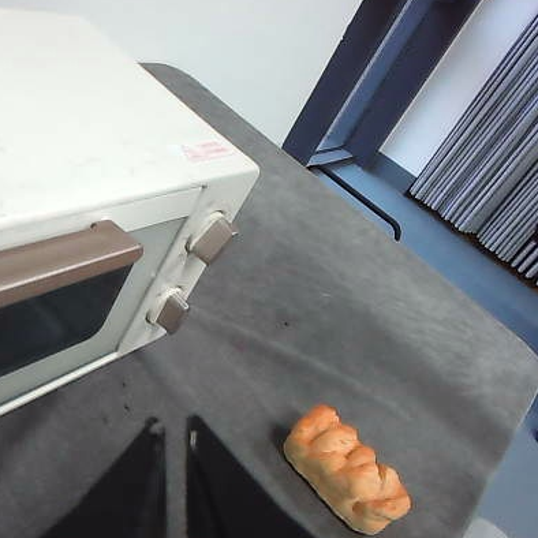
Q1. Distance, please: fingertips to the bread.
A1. ~39.2 cm

